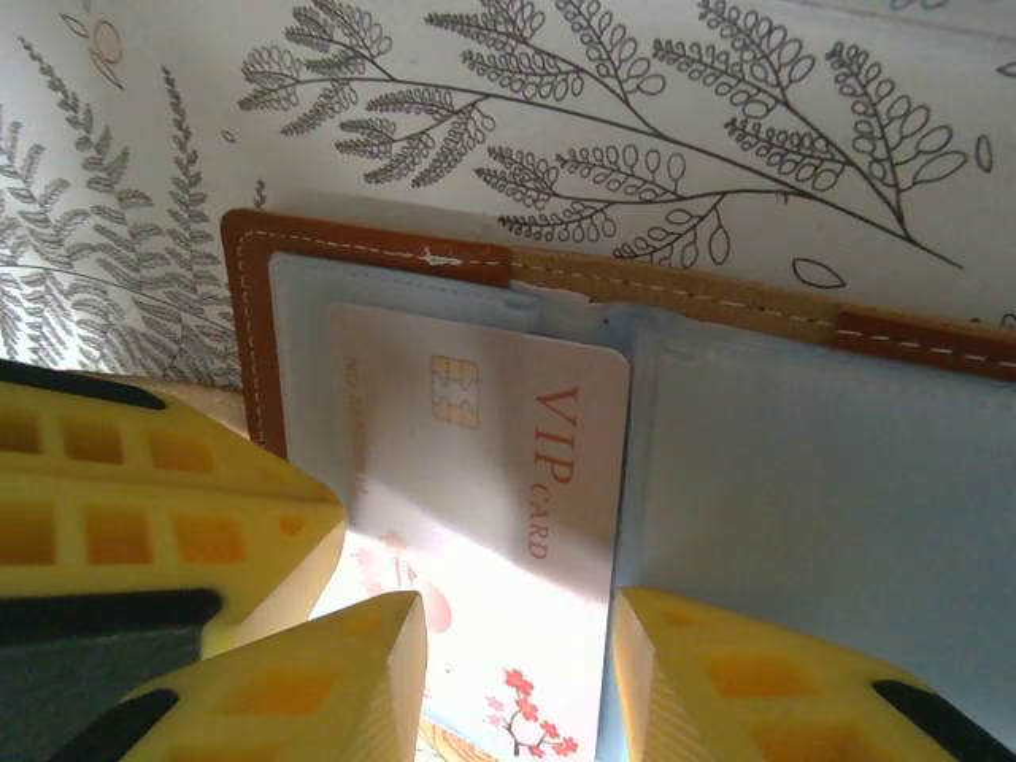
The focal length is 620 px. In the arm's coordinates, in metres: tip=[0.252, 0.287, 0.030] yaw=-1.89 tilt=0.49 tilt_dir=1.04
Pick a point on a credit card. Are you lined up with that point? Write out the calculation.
Credit card: pixel (477, 459)
Where the gripper would land: (548, 578)
Offset right in the picture: about -0.013 m
Offset up in the picture: about 0.019 m
Picture right, in the arm's axes = (cos(yaw), sin(yaw)) = (cos(-1.89), sin(-1.89)) = (-0.314, -0.949)
Picture up, in the arm's axes = (-sin(yaw), cos(yaw)) = (0.949, -0.314)
Move = offset right * picture right + offset up * picture up = -0.013 * (-0.314, -0.949) + 0.019 * (0.949, -0.314) = (0.022, 0.006) m
Goal = tip + move = (0.252, 0.287) + (0.022, 0.006) = (0.274, 0.293) m
Distance to move = sqrt(0.022^2 + 0.006^2) = 0.023 m
Lined up (within 0.02 m)? 0.023 >= 0.02, so no
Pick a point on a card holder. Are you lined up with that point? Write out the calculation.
Card holder: pixel (251, 318)
Where the gripper would land: (548, 578)
Offset right in the picture: about -0.061 m
Offset up in the picture: about 0.038 m
Picture right, in the arm's axes = (cos(yaw), sin(yaw)) = (cos(-1.89), sin(-1.89)) = (-0.314, -0.949)
Picture up, in the arm's axes = (-sin(yaw), cos(yaw)) = (0.949, -0.314)
Move = offset right * picture right + offset up * picture up = -0.061 * (-0.314, -0.949) + 0.038 * (0.949, -0.314) = (0.055, 0.046) m
Goal = tip + move = (0.252, 0.287) + (0.055, 0.046) = (0.307, 0.333) m
Distance to move = sqrt(0.055^2 + 0.046^2) = 0.072 m
Lined up (within 0.02 m)? 0.072 >= 0.02, so no
